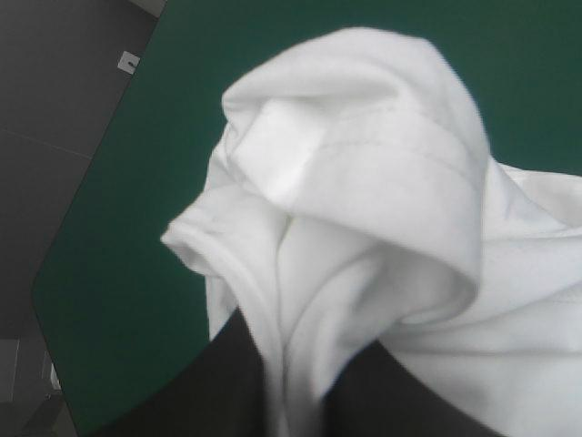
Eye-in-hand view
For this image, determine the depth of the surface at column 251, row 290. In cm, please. That's 8.6 cm.
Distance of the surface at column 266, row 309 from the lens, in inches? About 3.3 in from the camera.
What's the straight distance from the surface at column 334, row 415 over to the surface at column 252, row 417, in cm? I'd say 1.3 cm.
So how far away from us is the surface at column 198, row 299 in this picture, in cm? Roughly 42.1 cm.
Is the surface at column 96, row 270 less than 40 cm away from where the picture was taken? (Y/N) N
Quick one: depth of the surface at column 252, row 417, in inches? I'd estimate 2.6 in.
